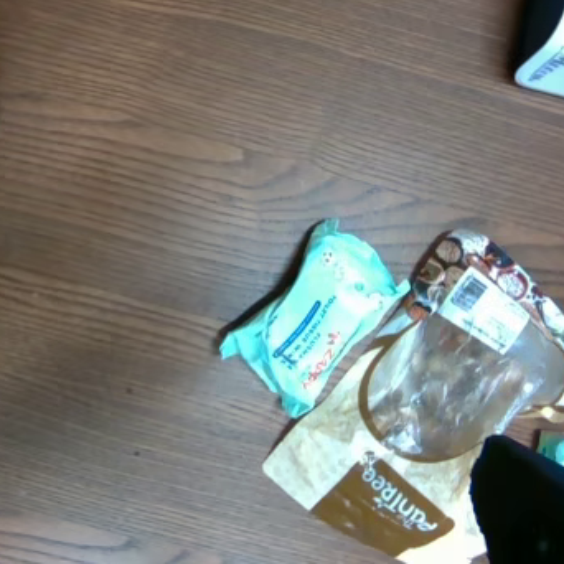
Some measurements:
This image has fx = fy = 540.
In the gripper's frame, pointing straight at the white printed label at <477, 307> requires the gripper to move down.
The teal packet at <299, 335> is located 0.263 m from the end effector's fingertips.
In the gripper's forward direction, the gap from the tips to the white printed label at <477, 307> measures 0.236 m.
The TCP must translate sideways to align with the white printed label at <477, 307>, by 0.172 m right.
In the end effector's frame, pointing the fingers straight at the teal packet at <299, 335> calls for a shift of 0.053 m right and 0.122 m down.
